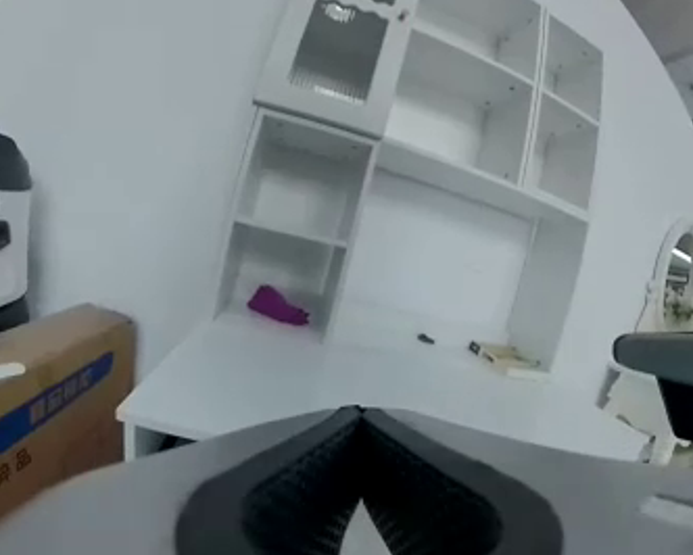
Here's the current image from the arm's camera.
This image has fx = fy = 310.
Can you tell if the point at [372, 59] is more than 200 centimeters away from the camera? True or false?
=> false
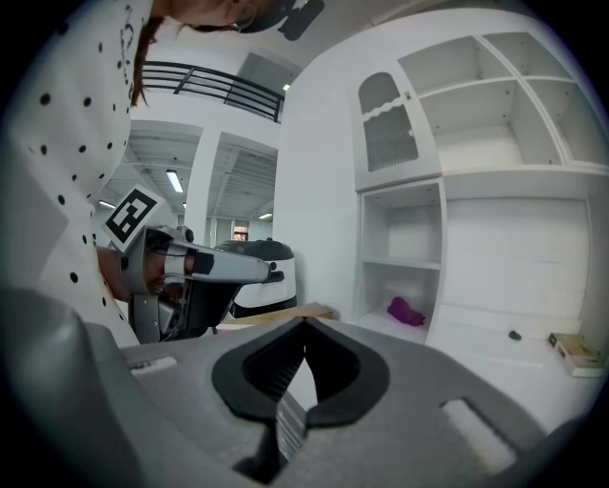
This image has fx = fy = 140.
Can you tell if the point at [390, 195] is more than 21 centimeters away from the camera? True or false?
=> true
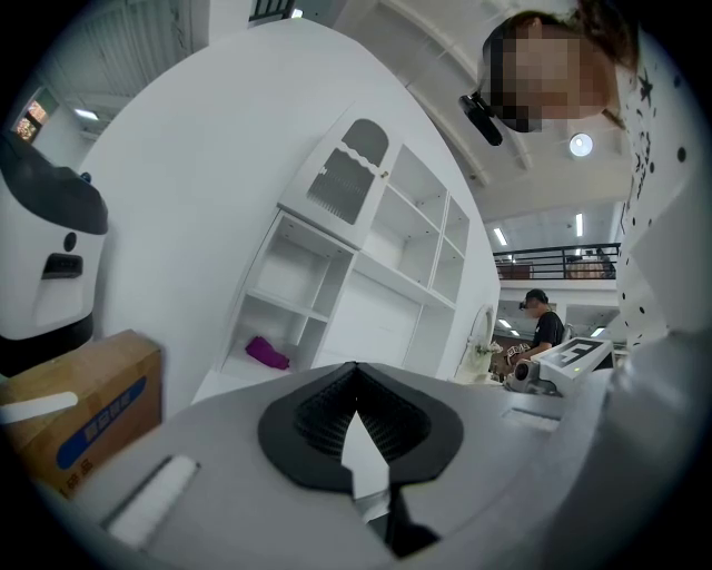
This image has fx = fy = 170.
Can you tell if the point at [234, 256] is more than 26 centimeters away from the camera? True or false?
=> true
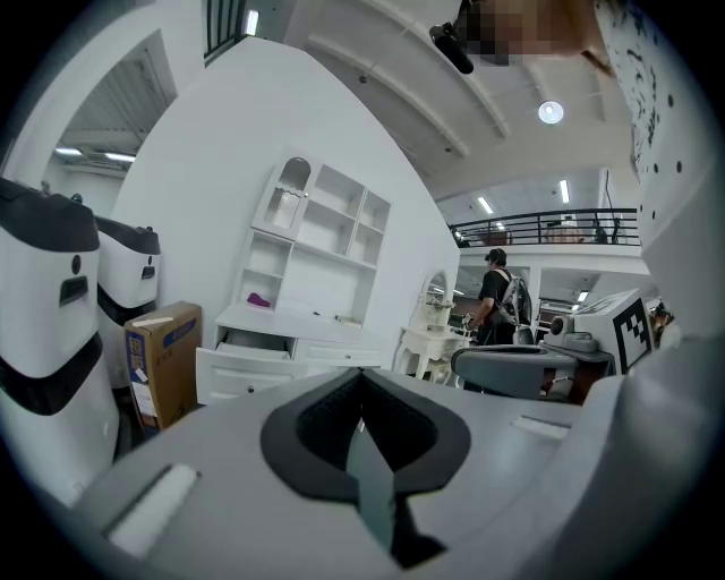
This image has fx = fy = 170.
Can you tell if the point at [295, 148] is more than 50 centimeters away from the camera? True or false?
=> true
